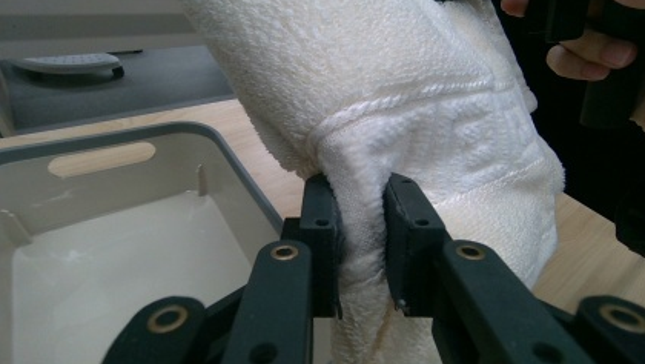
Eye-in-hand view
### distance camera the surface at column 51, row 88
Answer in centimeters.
It's about 153.1 centimeters away.

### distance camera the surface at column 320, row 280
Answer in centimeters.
It's about 7.8 centimeters away.

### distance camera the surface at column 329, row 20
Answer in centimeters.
It's about 9.4 centimeters away.

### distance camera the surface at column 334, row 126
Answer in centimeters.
It's about 9.0 centimeters away.

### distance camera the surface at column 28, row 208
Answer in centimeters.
It's about 28.7 centimeters away.

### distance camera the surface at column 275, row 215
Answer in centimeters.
It's about 25.3 centimeters away.

